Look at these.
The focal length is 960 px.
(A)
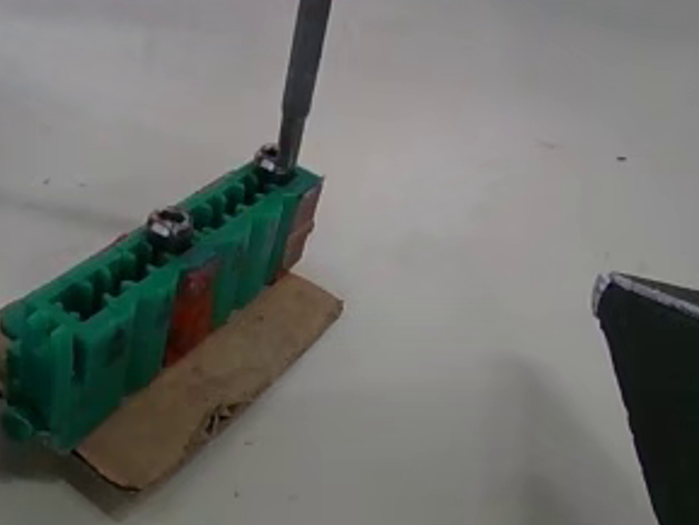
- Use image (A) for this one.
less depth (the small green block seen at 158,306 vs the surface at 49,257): The small green block seen at 158,306.
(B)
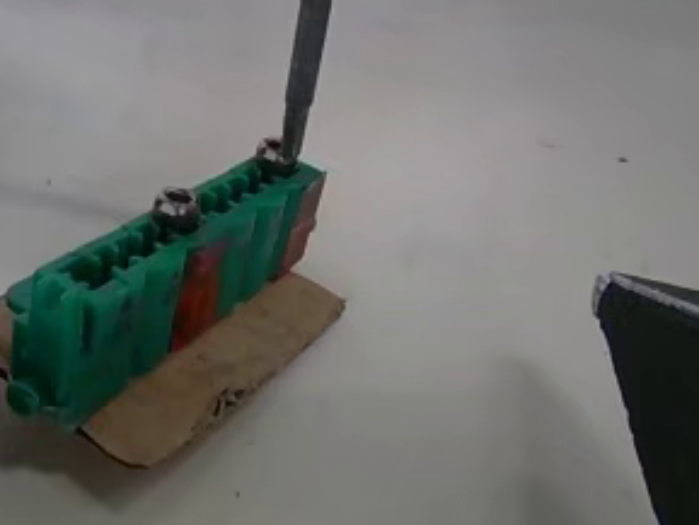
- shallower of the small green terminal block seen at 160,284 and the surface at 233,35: The small green terminal block seen at 160,284.
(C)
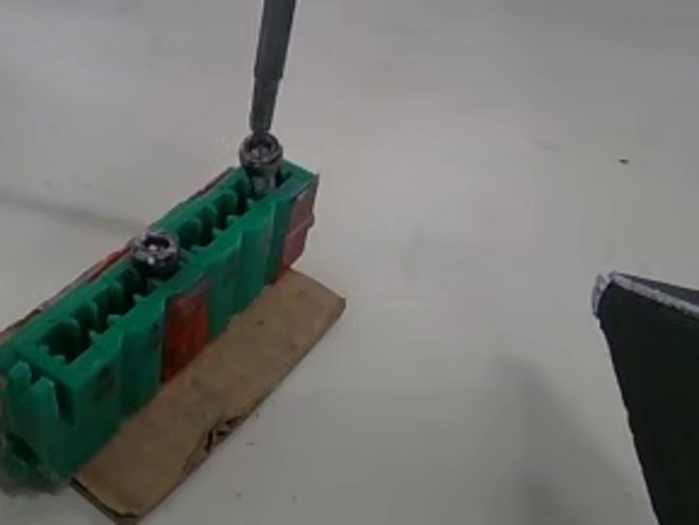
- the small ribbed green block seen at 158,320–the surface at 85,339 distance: 0.8 cm.
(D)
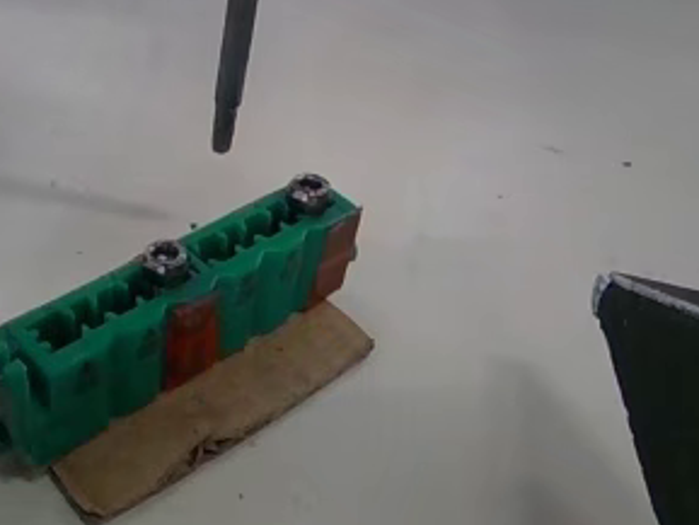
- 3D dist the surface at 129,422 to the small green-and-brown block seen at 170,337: 1.1 cm.
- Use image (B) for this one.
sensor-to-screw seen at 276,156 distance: 11.7 cm.
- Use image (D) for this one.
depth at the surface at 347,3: 18.3 cm.
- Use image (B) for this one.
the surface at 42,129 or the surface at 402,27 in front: The surface at 42,129.
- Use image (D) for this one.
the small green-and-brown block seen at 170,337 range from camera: 10.3 cm.
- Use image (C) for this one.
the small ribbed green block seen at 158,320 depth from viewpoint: 10.0 cm.
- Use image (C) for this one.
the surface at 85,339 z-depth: 9.7 cm.
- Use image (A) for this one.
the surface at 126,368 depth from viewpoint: 10.0 cm.
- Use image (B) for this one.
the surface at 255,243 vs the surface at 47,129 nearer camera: The surface at 255,243.
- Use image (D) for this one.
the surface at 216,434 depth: 10.6 cm.
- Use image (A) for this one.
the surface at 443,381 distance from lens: 11.8 cm.
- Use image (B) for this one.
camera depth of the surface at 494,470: 11.0 cm.
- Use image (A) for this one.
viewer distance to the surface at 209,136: 14.5 cm.
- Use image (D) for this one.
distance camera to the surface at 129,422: 10.5 cm.
